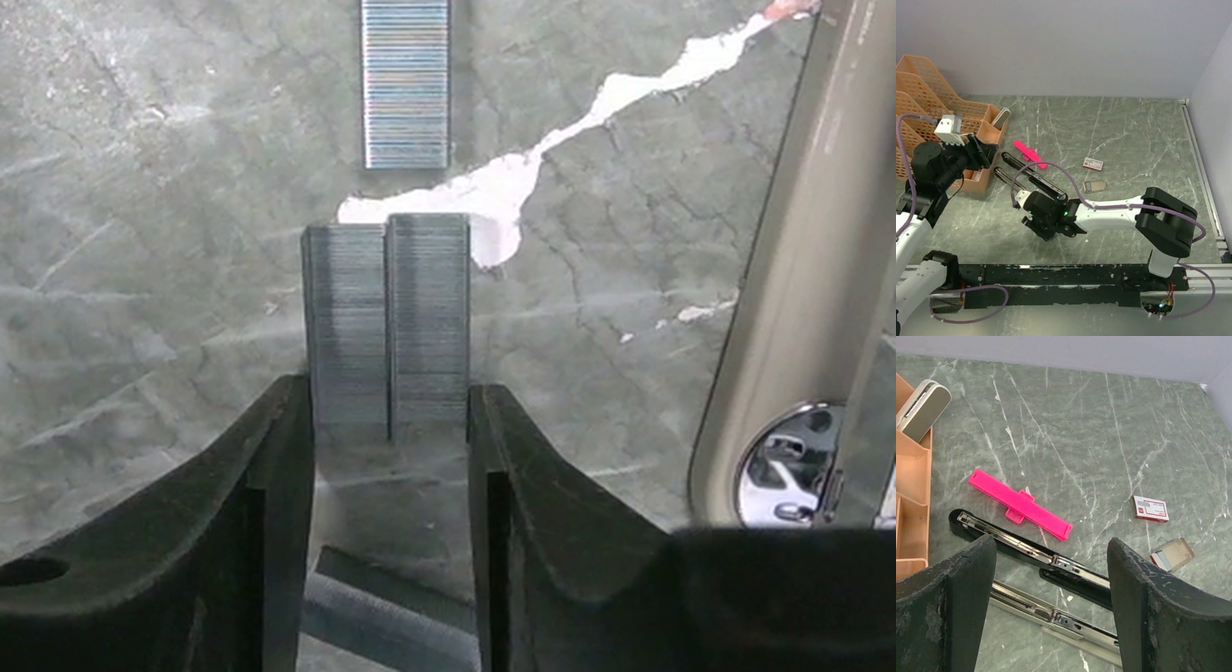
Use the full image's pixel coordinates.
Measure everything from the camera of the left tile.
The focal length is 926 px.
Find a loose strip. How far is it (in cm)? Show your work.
Location: (407, 47)
Endpoints: (362, 49), (450, 49)
Span in the image = 450 - 362 = 88 px
True span ≈ 1.2 cm
Depth = focal length * true span / span in the image = 926 * 1.2 / 88 = 12.6 cm
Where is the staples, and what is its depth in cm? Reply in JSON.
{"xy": [386, 324], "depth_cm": 14.8}
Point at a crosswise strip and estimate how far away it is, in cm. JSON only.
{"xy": [398, 624], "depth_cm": 15.8}
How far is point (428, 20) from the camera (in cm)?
12.8
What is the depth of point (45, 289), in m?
0.148
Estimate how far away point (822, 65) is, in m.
0.132
